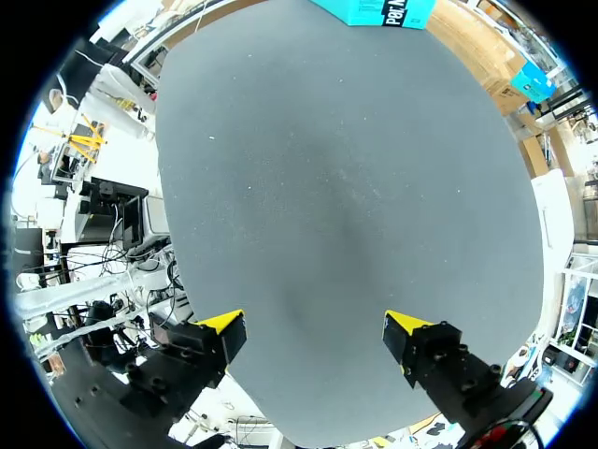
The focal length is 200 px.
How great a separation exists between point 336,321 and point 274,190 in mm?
184

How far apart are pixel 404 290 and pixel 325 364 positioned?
0.490 feet

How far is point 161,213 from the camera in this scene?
2.748 ft

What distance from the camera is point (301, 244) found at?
23.6 cm

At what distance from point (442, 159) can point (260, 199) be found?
0.262m

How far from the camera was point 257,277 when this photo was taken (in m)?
0.241

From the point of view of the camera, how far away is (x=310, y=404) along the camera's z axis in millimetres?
240

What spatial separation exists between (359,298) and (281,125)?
251 millimetres

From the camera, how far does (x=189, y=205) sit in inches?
9.74

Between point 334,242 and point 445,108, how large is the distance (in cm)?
29.9

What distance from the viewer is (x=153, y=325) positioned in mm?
704

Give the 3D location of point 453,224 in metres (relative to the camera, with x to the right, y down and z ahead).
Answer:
(0.198, -0.019, 0.221)

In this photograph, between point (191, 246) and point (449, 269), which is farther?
point (191, 246)

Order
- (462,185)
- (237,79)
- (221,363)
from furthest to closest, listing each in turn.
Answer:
(237,79)
(462,185)
(221,363)

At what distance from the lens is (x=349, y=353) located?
0.234m

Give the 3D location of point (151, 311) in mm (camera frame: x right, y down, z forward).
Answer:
(-848, 391, 733)

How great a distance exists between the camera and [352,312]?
0.233 meters

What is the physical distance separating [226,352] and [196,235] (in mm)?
223

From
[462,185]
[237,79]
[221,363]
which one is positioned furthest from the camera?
[237,79]

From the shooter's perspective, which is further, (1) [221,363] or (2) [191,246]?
(2) [191,246]

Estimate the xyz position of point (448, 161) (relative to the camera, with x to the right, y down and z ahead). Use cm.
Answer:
(20.0, -11.3, 22.0)

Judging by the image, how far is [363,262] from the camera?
23.2cm
